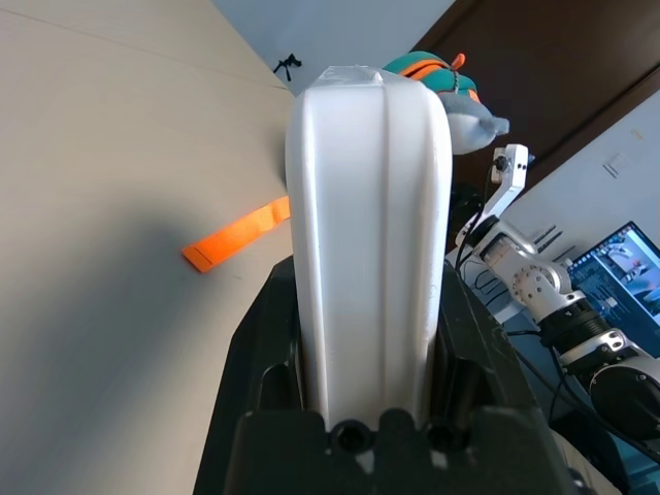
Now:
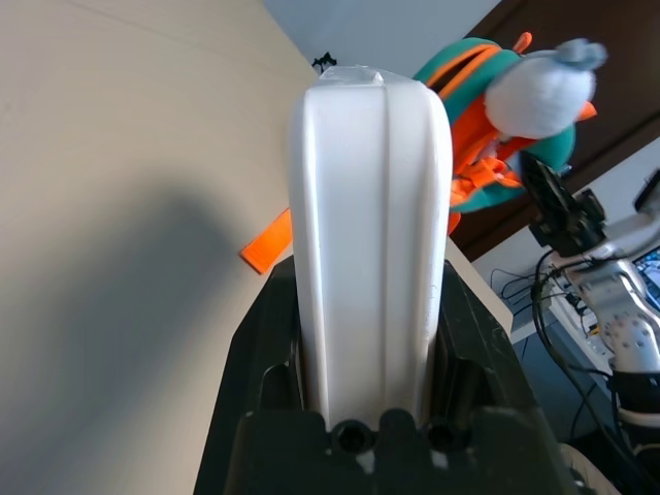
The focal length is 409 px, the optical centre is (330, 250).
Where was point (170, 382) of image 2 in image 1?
[105, 386]
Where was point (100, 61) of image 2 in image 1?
[32, 64]
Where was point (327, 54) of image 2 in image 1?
[291, 55]
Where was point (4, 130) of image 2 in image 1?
out of view
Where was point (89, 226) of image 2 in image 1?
[16, 233]
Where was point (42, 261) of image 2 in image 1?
out of view
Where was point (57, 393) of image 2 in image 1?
out of view
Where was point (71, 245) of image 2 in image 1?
out of view
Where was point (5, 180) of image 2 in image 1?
out of view
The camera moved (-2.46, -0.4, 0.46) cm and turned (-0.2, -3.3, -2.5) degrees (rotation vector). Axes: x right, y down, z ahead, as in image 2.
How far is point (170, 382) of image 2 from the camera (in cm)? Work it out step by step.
Match in image 1: (105, 386)
Lens distortion: small
Corrected for the turn = (105, 386) rotated by (0.2, 3.3, 2.5) degrees = (130, 371)
Parallax in x = 130 - 170 = -40 px
Pixels from centre = 130 - 330 = -200 px
Depth = (focal length * move right - pixels from centre * move ahead) / parallax = (409 * (-2.46) - (-200) * 0.46) / (-40) = (-1006.14 - (-92)) / (-40) = -914.14 / (-40) = 22.9 cm
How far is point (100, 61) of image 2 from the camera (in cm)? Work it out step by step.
Match in image 1: (32, 64)
Lens distortion: small
Corrected for the turn = (32, 64) rotated by (0.2, 3.3, 2.5) degrees = (74, 58)
Parallax in x = 74 - 100 = -26 px
Pixels from centre = 74 - 330 = -256 px
Depth = (focal length * move right - pixels from centre * move ahead) / parallax = (409 * (-2.46) - (-256) * 0.46) / (-26) = (-1006.14 - (-117.76)) / (-26) = -888.38 / (-26) = 34.2 cm
